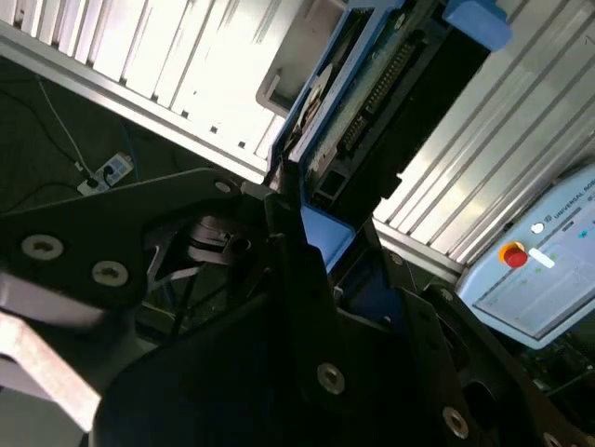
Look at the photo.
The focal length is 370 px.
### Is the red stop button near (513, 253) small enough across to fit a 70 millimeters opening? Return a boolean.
True

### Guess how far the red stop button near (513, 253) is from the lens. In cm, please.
Approx. 51.8 centimeters

